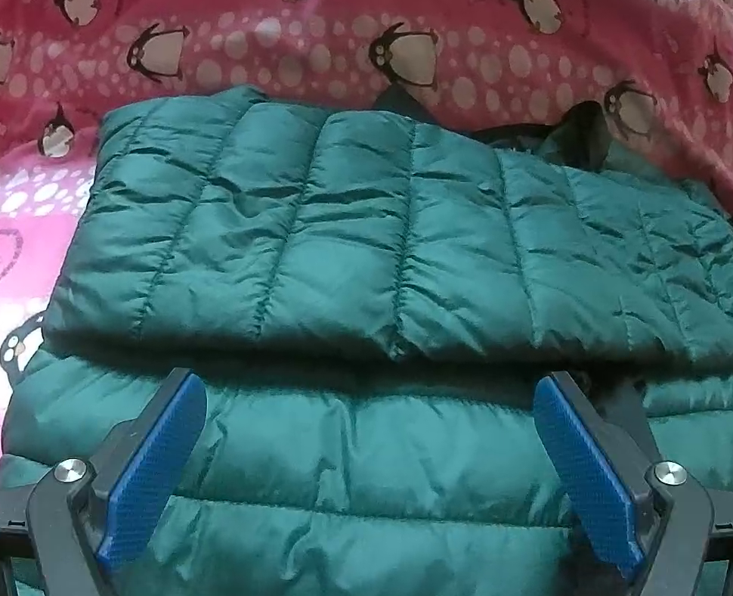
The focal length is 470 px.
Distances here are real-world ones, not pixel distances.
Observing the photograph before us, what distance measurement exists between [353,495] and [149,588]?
7.2cm

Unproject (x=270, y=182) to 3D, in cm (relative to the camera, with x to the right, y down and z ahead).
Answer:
(-4.3, -5.2, 20.4)

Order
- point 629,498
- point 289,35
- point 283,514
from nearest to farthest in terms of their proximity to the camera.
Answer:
point 629,498
point 283,514
point 289,35

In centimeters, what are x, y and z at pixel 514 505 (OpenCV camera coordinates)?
(4.8, 7.0, 13.9)

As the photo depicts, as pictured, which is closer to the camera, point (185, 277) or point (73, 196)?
point (185, 277)

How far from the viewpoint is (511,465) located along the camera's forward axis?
5.87 inches

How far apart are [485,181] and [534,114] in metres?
0.146

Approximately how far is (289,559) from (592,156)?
313mm

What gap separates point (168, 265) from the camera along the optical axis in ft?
0.559

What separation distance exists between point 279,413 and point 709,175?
15.93 inches

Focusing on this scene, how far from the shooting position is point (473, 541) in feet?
0.422

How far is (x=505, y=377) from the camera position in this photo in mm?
174

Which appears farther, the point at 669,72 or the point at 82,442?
the point at 669,72

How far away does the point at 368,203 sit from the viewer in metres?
0.203

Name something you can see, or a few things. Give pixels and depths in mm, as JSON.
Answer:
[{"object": "pink penguin blanket", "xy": [239, 6], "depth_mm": 287}, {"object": "green puffer jacket", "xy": [420, 489], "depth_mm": 140}]

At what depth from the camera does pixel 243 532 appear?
126 millimetres

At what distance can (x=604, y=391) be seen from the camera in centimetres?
17.1

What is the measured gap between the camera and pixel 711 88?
0.982ft
